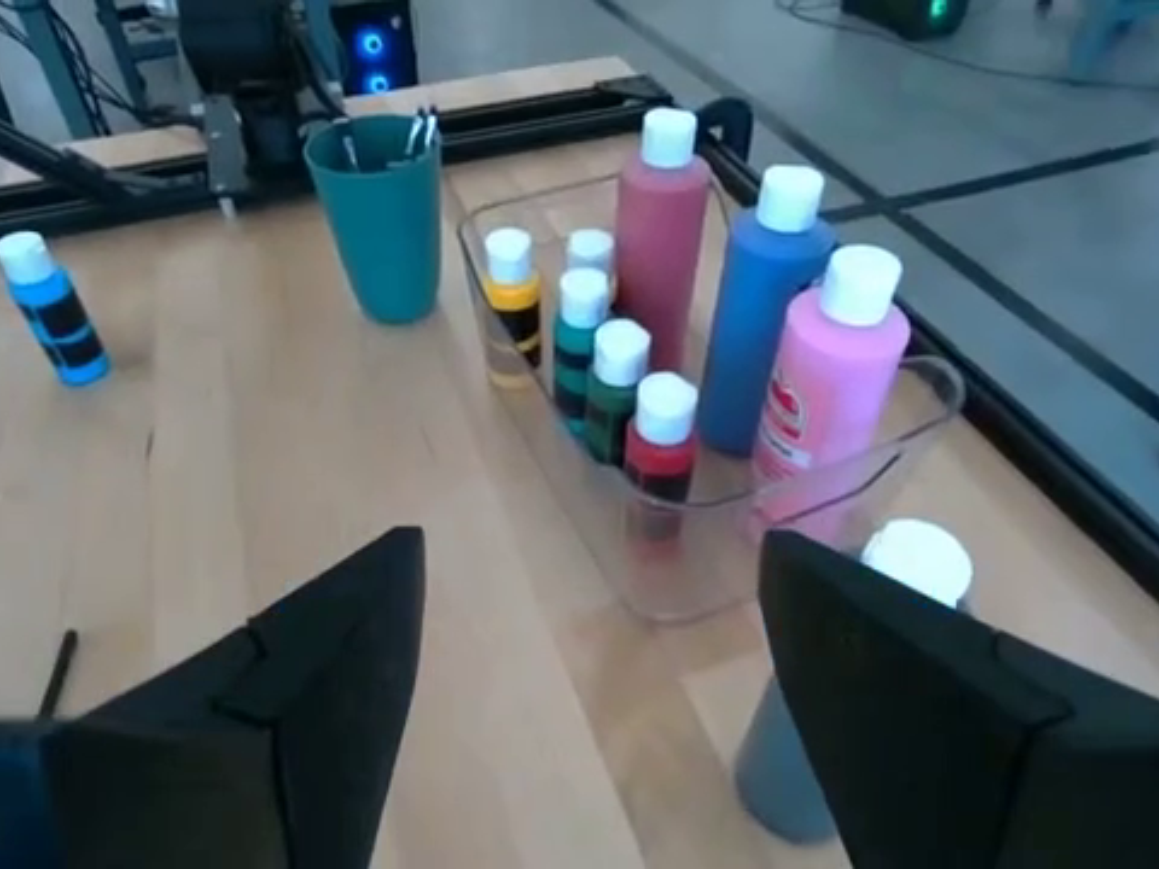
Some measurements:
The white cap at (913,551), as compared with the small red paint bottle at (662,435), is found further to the right in the image.
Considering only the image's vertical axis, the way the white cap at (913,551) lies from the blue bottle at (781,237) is down.
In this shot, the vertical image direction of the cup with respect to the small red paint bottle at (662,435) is up.
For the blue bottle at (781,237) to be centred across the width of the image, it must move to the left.
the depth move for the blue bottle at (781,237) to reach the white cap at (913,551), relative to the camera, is closer
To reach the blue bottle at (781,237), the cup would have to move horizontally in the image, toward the right.
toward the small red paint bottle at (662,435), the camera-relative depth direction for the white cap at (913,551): farther
